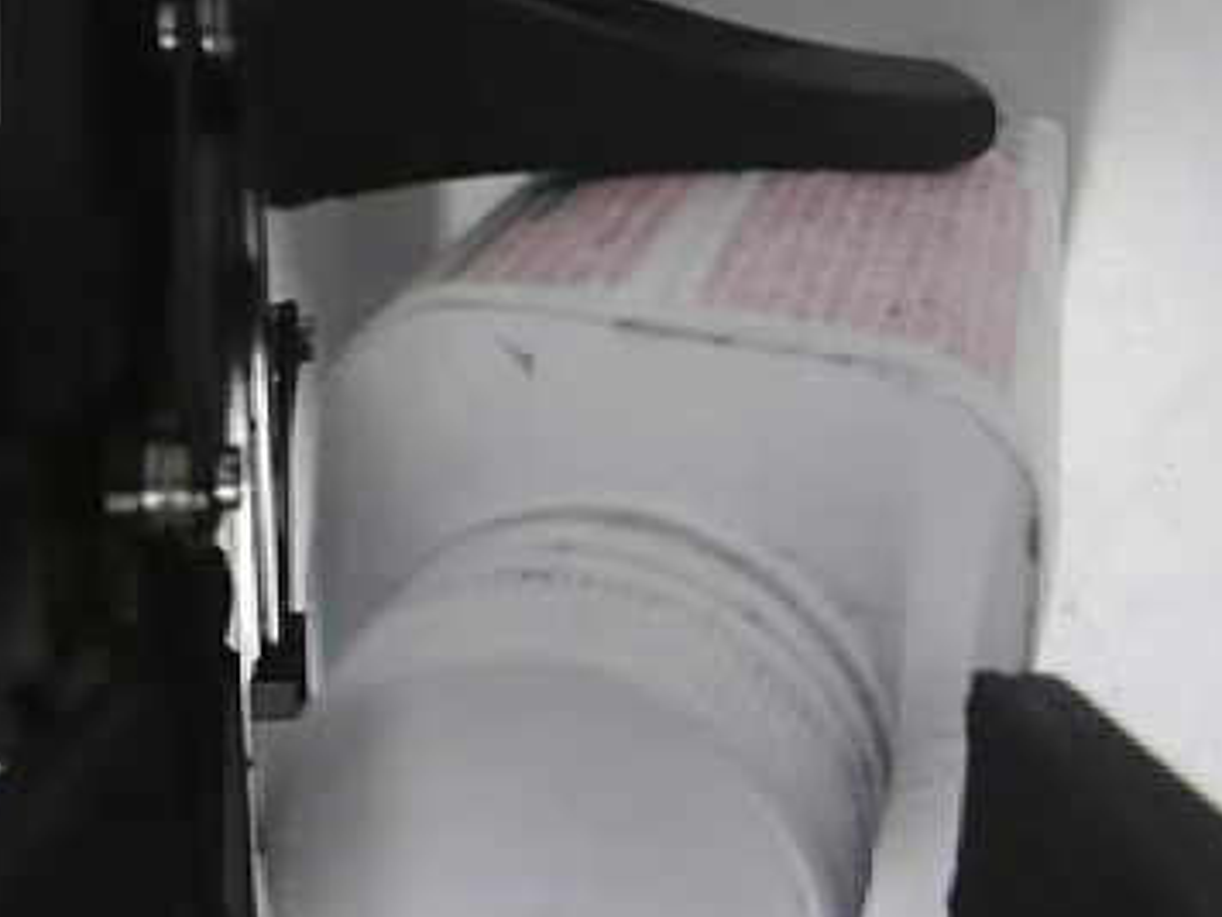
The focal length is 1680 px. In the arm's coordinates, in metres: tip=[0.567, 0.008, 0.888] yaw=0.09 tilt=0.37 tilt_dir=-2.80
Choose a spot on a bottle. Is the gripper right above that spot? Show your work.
Bottle: at (852, 348)
Spot straight below the gripper: (568, 809)
Offset right in the picture: about 0.015 m
Offset up in the picture: about 0.031 m
Picture right, in the arm's axes = (cos(yaw), sin(yaw)) = (cos(0.09), sin(0.09)) = (0.996, 0.090)
Picture up, in the arm's axes = (-sin(yaw), cos(yaw)) = (-0.090, 0.996)
Move = offset right * picture right + offset up * picture up = 0.015 * (0.996, 0.090) + 0.031 * (-0.090, 0.996) = (0.012, 0.032) m
Goal = tip + move = (0.567, 0.008) + (0.012, 0.032) = (0.579, 0.040) m
Length of the move = sqrt(0.012^2 + 0.032^2) = 0.034 m
Lined up (within 0.02 m)? 0.034 >= 0.02, so no
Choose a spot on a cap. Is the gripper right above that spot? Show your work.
Cap: at (592, 884)
Spot straight below the gripper: (568, 809)
Offset right in the picture: about 0.008 m
Offset up in the picture: about 0.009 m (measured parallel to the ground, though from here the point appears below the landing spot)
Picture right, in the arm's axes = (cos(yaw), sin(yaw)) = (cos(0.09), sin(0.09)) = (0.996, 0.090)
Picture up, in the arm's axes = (-sin(yaw), cos(yaw)) = (-0.090, 0.996)
Move = offset right * picture right + offset up * picture up = 0.008 * (0.996, 0.090) + 0.009 * (-0.090, 0.996) = (0.007, 0.010) m
Goal = tip + move = (0.567, 0.008) + (0.007, 0.010) = (0.574, 0.018) m
Length of the move = sqrt(0.007^2 + 0.010^2) = 0.012 m
Lined up (within 0.02 m)? 0.012 < 0.02, so yes
